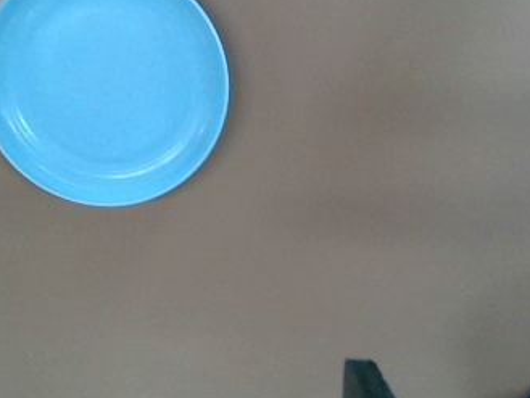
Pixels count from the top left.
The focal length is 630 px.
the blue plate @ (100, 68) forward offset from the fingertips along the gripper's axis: 0.35 meters
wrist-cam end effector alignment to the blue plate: 0.07 meters to the left; 0.08 meters up
